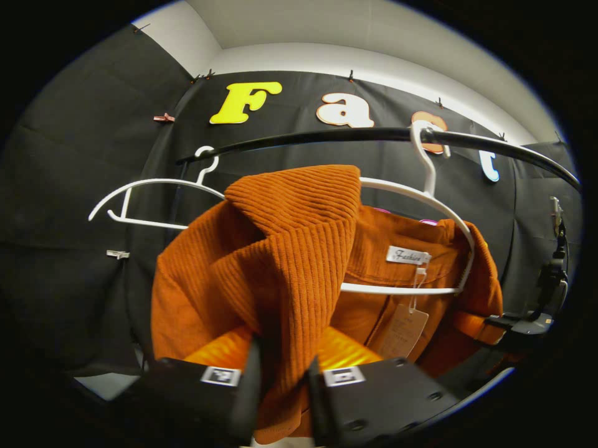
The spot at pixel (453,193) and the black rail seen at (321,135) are 748mm apart.
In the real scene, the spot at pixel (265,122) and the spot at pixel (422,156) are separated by 723mm, point to point.
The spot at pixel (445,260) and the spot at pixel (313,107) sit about 804mm from each other.
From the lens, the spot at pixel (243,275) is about 98mm away.
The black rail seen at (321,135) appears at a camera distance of 220mm.
